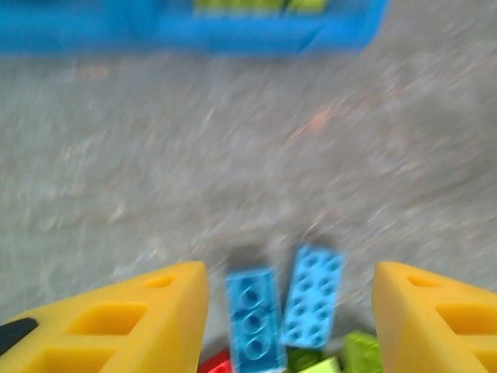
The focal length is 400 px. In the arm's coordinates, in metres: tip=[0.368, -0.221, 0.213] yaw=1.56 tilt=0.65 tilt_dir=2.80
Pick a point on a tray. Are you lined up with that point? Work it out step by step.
Tray: pixel (260, 33)
Going straight down, the gripper lands at: (229, 225)
Offset right in the picture ≈ 0.014 m
Offset up in the picture ≈ 0.121 m
Picture right, in the arm's axes = (cos(yaw), sin(yaw)) = (cos(1.56), sin(1.56)) = (0.011, 1.000)
Picture up, in the arm's axes = (-sin(yaw), cos(yaw)) = (-1.000, 0.011)
Move = offset right * picture right + offset up * picture up = 0.014 * (0.011, 1.000) + 0.121 * (-1.000, 0.011) = (-0.121, 0.015) m
Goal = tip + move = (0.368, -0.221) + (-0.121, 0.015) = (0.247, -0.206) m
Length of the move = sqrt((-0.121)^2 + 0.015^2) = 0.122 m
Lined up (within 0.02 m)? 0.122 >= 0.02, so no
